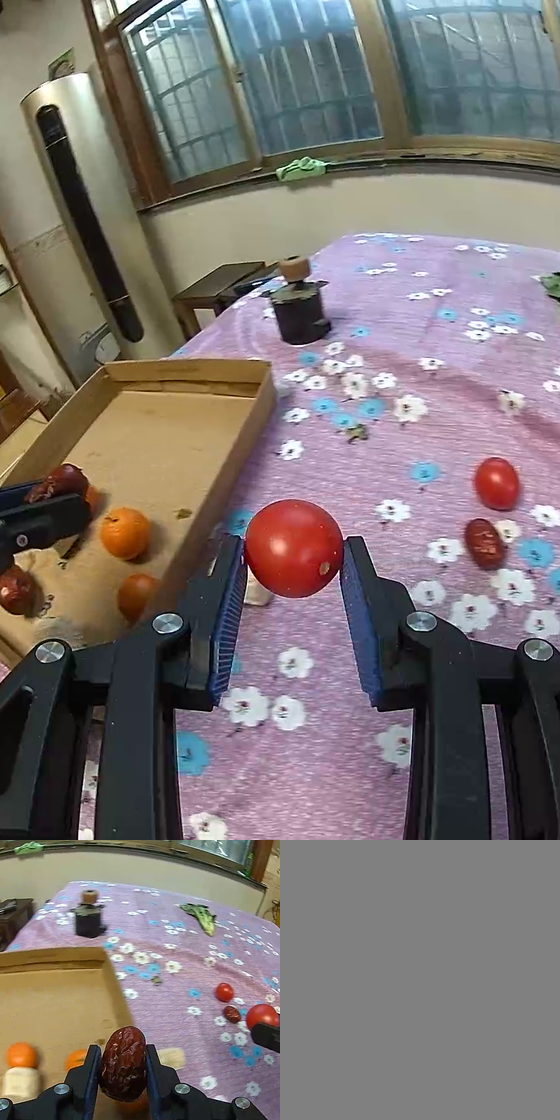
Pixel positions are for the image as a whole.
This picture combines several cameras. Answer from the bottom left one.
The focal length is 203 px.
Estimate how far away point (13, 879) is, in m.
1.140
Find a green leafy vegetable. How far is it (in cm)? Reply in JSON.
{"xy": [201, 921], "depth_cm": 48.6}
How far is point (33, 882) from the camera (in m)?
1.174
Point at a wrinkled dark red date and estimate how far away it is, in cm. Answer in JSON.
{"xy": [123, 1067], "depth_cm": 10.1}
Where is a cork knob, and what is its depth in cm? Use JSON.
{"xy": [89, 897], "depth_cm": 34.8}
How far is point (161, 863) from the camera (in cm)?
109.0
